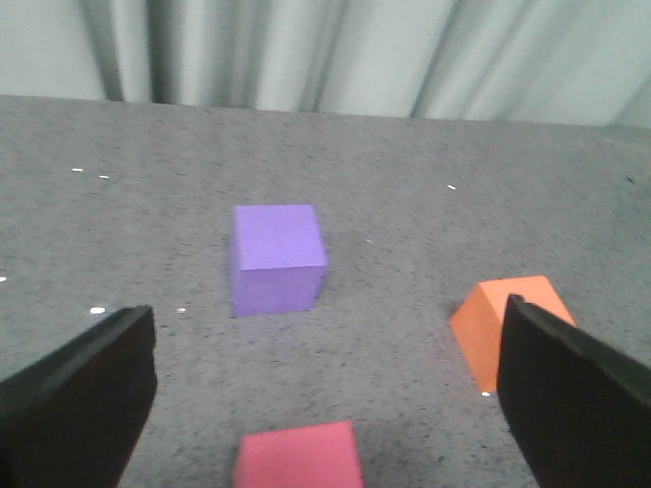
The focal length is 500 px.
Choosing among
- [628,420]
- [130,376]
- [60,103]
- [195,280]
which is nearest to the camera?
[628,420]

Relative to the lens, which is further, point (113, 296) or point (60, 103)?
point (60, 103)

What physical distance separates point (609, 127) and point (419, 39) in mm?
337

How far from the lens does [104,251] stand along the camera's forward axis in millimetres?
397

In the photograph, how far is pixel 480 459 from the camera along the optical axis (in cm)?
34.3

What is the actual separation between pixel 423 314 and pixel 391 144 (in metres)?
0.226

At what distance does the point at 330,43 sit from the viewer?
1.859ft

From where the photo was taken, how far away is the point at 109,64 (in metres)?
0.519

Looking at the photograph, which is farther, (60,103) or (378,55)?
(378,55)

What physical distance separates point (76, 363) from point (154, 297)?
32.0 centimetres

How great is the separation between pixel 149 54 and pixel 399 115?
293 mm

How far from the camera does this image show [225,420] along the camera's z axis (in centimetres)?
32.7

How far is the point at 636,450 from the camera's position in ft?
0.216

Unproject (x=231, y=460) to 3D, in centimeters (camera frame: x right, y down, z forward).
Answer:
(-5.9, 14.8, 31.2)

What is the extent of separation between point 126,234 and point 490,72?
0.447 m

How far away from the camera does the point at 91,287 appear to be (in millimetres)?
374

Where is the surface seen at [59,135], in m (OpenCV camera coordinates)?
(-0.252, -0.081, 0.474)

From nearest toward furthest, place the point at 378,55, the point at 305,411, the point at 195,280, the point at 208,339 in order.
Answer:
1. the point at 305,411
2. the point at 208,339
3. the point at 195,280
4. the point at 378,55

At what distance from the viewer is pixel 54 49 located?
481 millimetres

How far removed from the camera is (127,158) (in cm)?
47.2

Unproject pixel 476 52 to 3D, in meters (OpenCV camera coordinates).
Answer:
(0.170, -0.192, 0.569)

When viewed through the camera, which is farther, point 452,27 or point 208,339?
point 452,27

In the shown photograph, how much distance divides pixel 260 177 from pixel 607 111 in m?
0.502
